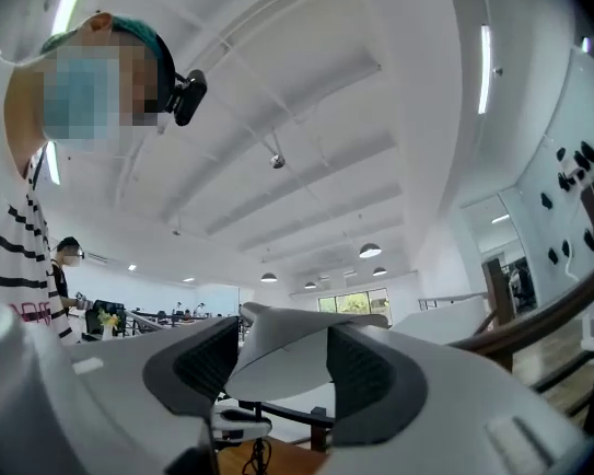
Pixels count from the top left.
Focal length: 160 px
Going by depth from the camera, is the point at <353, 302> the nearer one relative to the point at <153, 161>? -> Nope
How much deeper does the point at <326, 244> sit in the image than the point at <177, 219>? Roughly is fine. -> 1.8 m
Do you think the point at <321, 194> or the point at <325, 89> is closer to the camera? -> The point at <325, 89>
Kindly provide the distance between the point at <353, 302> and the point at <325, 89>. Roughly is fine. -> 6.8 m
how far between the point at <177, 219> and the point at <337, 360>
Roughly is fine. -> 5.1 m
